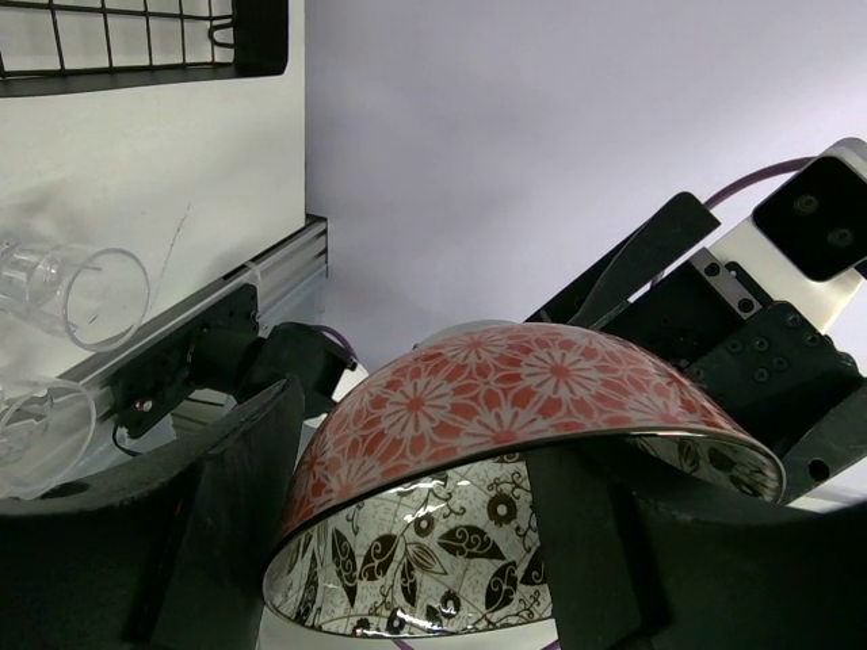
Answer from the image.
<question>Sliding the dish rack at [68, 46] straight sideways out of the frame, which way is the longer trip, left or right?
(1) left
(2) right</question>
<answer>2</answer>
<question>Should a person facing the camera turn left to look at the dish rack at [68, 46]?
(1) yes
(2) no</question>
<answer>2</answer>
